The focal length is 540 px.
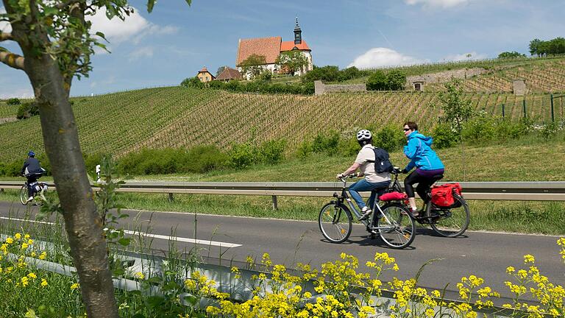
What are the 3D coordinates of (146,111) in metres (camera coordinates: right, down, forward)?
(-19.08, -6.63, 75.38)

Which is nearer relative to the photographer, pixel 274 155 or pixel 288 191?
pixel 288 191

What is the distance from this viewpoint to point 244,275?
3.40 meters

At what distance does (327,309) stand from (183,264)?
1.75m

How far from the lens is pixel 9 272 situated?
4.61 metres

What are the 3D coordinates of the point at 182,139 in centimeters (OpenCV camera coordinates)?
(-1039, -202, 5578)

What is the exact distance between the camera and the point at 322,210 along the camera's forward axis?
9.90 meters

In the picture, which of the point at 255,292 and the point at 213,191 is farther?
the point at 213,191

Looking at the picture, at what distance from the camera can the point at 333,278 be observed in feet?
11.8

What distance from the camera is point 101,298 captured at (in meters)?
2.29

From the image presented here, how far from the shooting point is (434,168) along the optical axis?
30.8ft

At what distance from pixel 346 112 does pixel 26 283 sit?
174ft

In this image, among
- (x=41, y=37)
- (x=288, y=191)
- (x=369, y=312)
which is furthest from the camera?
(x=288, y=191)

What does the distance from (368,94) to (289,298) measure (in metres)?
63.3

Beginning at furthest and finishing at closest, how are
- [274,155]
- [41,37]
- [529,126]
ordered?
[274,155] > [529,126] > [41,37]

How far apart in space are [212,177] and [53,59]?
27.7 meters

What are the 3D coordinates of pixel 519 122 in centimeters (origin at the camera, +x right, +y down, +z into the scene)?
(1214, -186, 2758)

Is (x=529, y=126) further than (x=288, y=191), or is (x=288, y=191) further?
(x=529, y=126)

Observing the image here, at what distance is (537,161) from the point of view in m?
18.8

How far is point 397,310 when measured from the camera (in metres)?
2.86

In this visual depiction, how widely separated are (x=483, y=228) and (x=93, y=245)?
9.17 metres

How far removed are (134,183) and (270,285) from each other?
1649 centimetres

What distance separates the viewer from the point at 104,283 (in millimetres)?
2279
